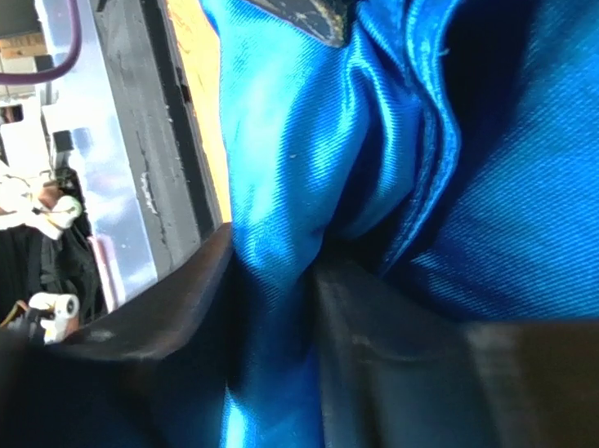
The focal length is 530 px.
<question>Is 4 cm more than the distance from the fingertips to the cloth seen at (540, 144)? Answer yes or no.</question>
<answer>no</answer>
